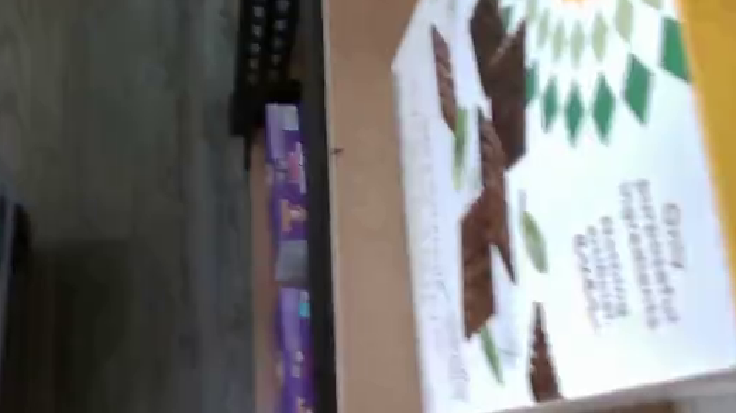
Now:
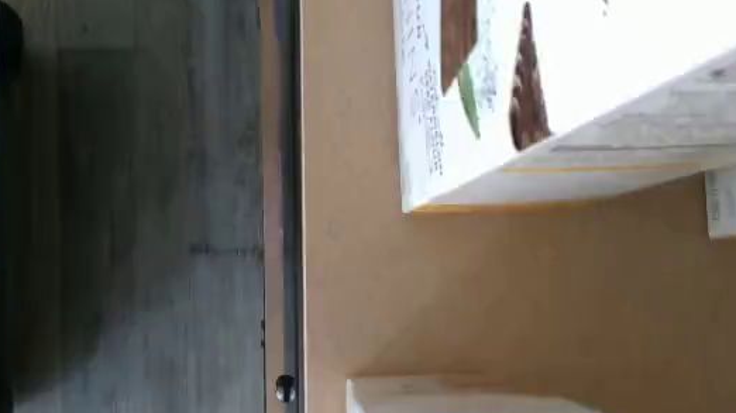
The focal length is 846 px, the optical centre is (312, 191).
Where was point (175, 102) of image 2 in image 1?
[169, 289]
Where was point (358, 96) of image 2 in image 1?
[385, 326]
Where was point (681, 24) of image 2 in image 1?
[648, 357]
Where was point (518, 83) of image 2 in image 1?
[534, 355]
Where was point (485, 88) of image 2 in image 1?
[507, 349]
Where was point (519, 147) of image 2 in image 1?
[538, 400]
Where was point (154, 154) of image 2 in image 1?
[148, 341]
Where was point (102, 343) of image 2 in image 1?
out of view
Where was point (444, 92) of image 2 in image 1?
[467, 339]
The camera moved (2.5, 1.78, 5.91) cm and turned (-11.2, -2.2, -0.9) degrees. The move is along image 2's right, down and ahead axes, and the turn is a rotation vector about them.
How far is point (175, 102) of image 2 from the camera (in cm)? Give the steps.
Same point in image 1: (169, 289)
Lens distortion: small
Without the rotation = (169, 289) rotated by (11.2, 2.2, 0.9) degrees = (203, 121)
Disparity in x = 203 - 175 = 28 px
Pixels from centre = 203 - 312 = -109 px
Depth = (focal length * move right - pixels from centre * move ahead) / disparity = (846 * 2.5 - (-109) * 5.91) / 28 = (2115 - (-644.19)) / 28 = 2759.19 / 28 = 98.5 cm
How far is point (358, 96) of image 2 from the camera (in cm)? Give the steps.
Same point in image 1: (385, 326)
Lens distortion: small
Without the rotation = (385, 326) rotated by (11.2, 2.2, 0.9) degrees = (416, 161)
Disparity in y = 161 - 96 = 65 px
Pixels from centre = 161 - 191 = -30 px
Depth = (focal length * move down - pixels from centre * move ahead) / disparity = (846 * 1.78 - (-30) * 5.91) / 65 = (1505.88 - (-177.3)) / 65 = 1683.18 / 65 = 25.9 cm
